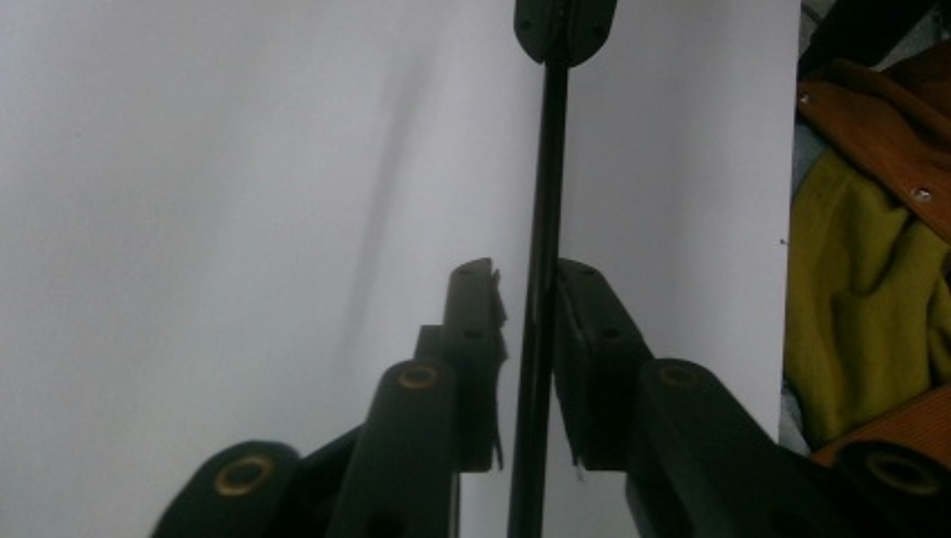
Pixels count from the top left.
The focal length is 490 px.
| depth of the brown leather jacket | 11.1 inches |
